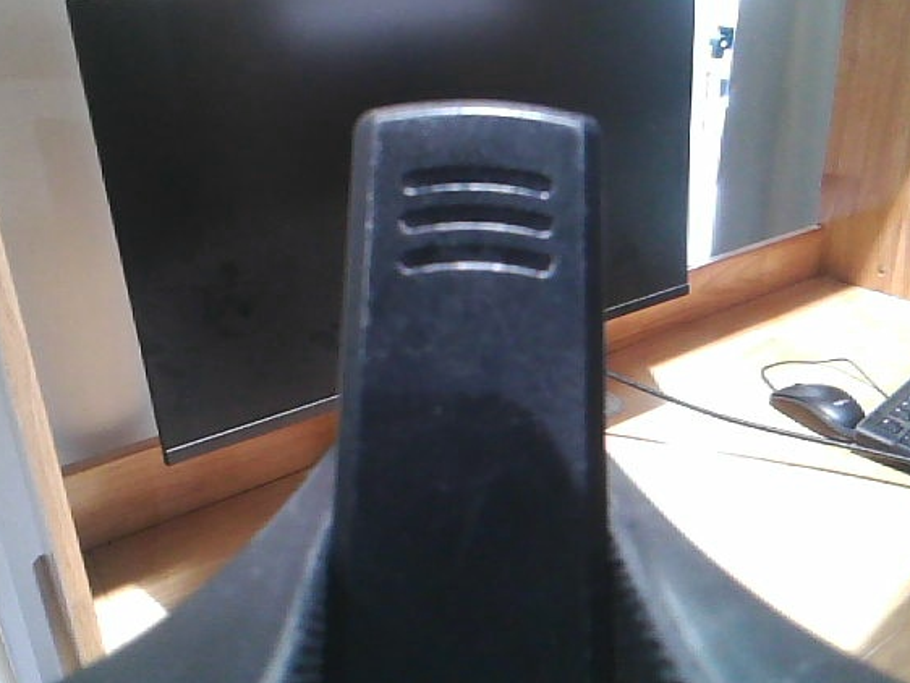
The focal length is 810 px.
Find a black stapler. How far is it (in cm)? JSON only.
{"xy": [470, 350], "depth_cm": 9.9}
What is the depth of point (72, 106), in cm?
63.1
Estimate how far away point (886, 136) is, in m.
1.107
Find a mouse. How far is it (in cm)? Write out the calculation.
Position in the image: (815, 405)
Edges: (784, 389), (855, 424)
Apparent size = √((855 − 784)² + (424 − 389)²) = 79 px
True size ≈ 8.2 cm
Depth = focal length × true size ÷ apparent size = 810 × 8.2 ÷ 79 = 84.1 cm
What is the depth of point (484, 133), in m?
0.107
